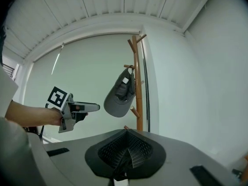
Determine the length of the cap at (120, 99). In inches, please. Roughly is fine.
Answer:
Approximately 9 inches.
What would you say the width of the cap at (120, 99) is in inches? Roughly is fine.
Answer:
The cap at (120, 99): about 5 inches.
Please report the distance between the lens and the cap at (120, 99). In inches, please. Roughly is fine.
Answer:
I'd estimate 14 inches.
